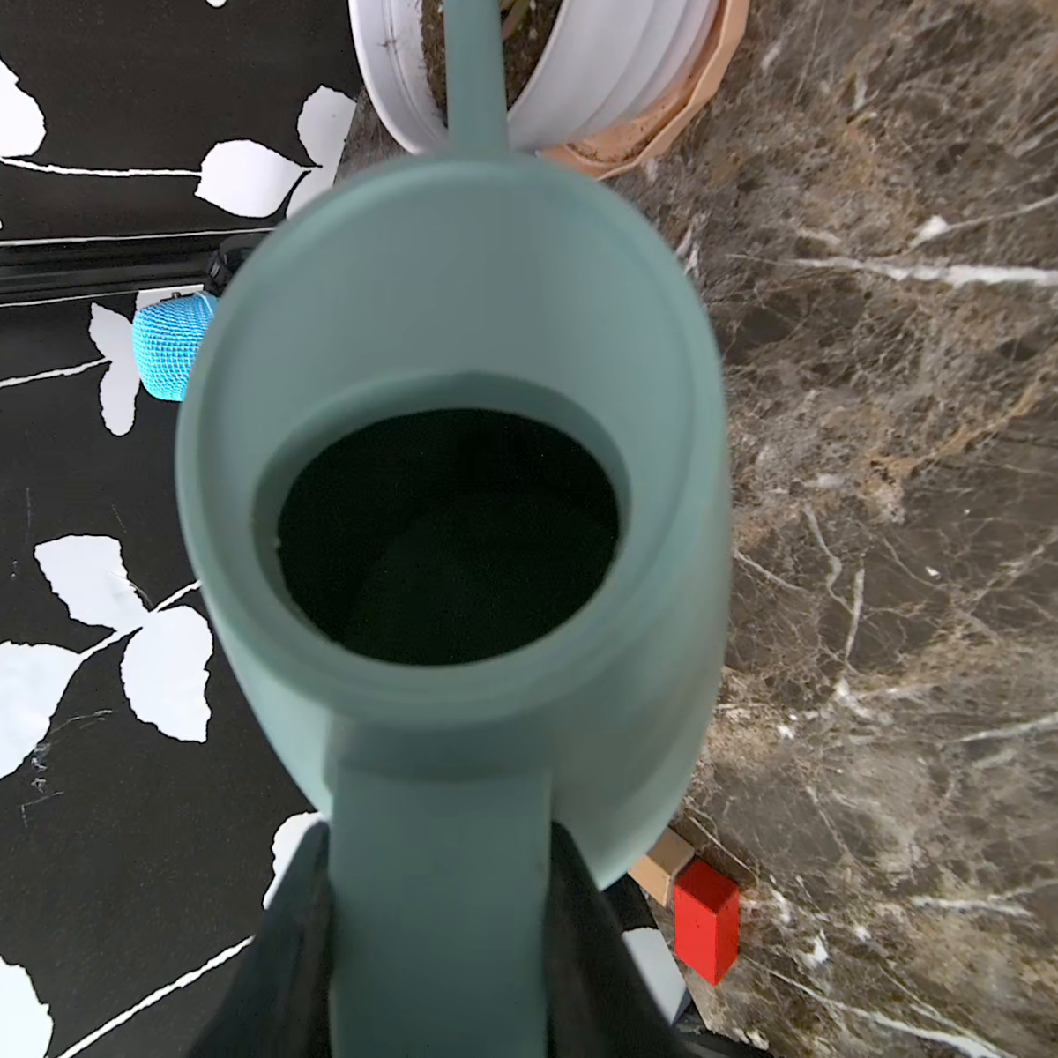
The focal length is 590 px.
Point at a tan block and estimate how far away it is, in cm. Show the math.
Location: (655, 879)
Endpoints: (646, 892), (688, 844)
Size in pixels = sqrt((688 - 646)**2 + (892 - 844)**2) = 64 px
Physical size ~ 4.1 cm
Distance = focal length * physical size / size in pixels = 590 * 4.1 / 64 = 37.8 cm
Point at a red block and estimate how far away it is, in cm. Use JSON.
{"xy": [708, 897], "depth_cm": 36.7}
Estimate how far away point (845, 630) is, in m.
0.279
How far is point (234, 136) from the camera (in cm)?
47.7
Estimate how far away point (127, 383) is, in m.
0.492
